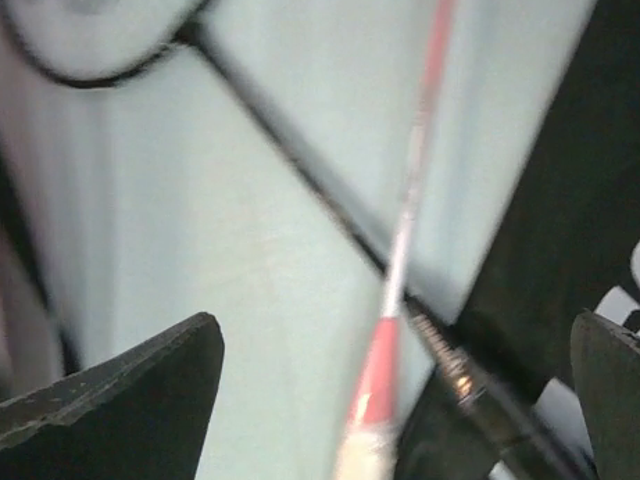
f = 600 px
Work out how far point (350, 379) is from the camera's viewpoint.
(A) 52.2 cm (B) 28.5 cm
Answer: (B)
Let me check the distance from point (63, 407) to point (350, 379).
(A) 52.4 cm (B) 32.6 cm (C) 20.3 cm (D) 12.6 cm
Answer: (C)
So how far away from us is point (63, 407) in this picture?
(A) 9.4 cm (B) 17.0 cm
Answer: (A)
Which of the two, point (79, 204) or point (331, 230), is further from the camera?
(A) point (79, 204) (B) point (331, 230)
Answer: (A)
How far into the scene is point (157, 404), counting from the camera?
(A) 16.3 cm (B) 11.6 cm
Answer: (B)
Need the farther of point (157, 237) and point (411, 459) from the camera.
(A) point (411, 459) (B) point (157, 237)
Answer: (B)
